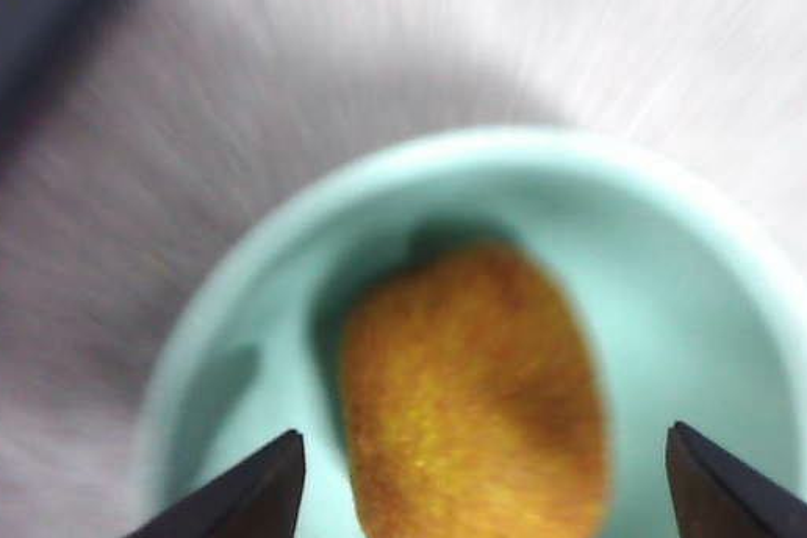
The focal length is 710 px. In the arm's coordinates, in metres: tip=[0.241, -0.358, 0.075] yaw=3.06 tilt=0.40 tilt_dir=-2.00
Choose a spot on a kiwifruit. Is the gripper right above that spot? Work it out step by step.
Kiwifruit: at (474, 421)
Going straight down, the gripper lands at: (489, 439)
Error right in the picture ≈ -0.002 m
Error up in the picture ≈ 0.003 m
Picture right, in the arm's axes = (cos(yaw), sin(yaw)) = (cos(3.06), sin(3.06)) = (-0.997, 0.082)
Picture up, in the arm's axes = (-sin(yaw), cos(yaw)) = (-0.082, -0.997)
Move = error right × picture right + error up × picture up = -0.002 × (-0.997, 0.082) + 0.003 × (-0.082, -0.997) = (0.002, -0.003) m
Target = tip + move = (0.241, -0.358) + (0.002, -0.003) = (0.243, -0.361) m
Length of the move = √(0.002² + (-0.003)²) = 0.004 m
Lined up (within 0.02 m)? 0.004 < 0.02, so yes
